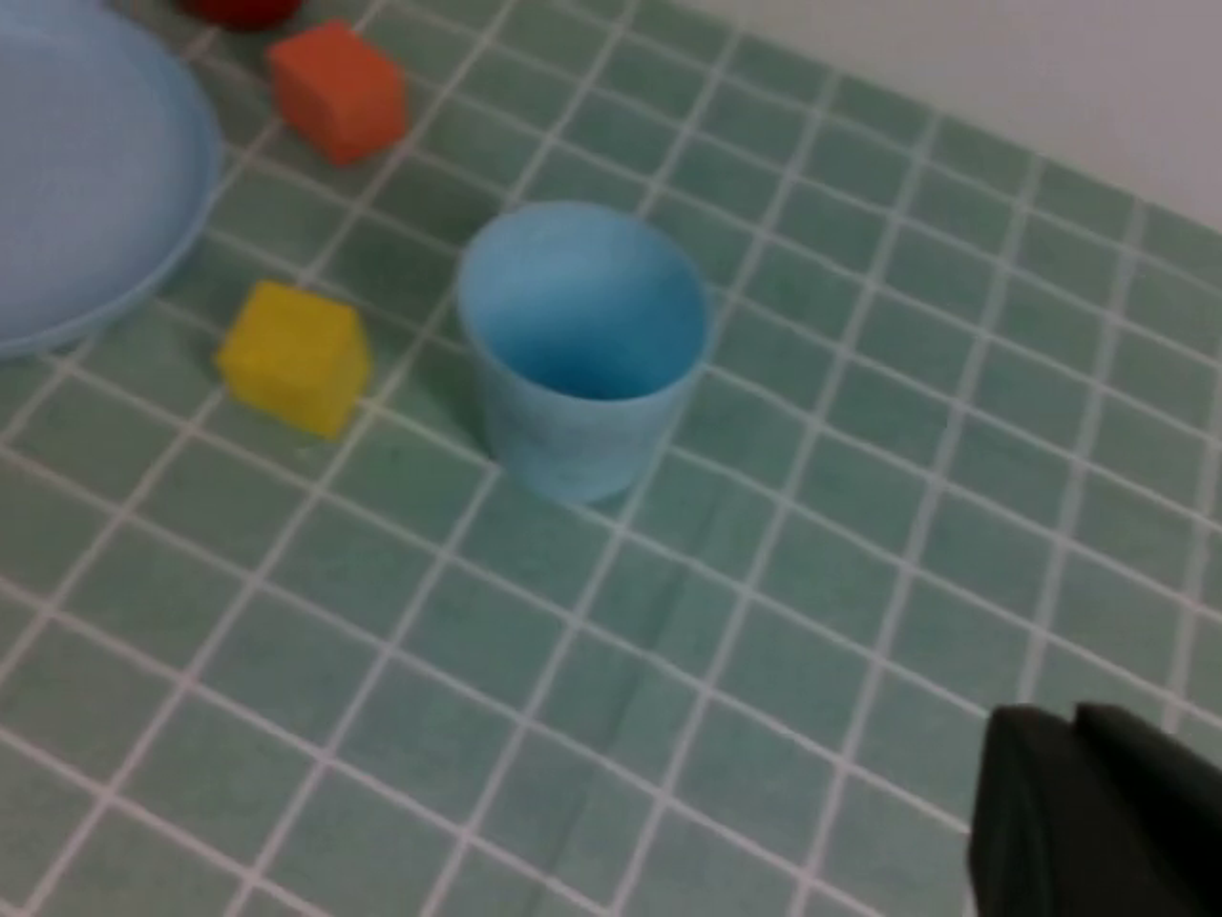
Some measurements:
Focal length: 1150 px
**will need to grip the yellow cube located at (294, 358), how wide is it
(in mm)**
52

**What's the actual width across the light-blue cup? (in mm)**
74

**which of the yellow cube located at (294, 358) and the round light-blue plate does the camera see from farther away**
round light-blue plate

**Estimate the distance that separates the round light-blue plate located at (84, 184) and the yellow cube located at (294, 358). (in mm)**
131

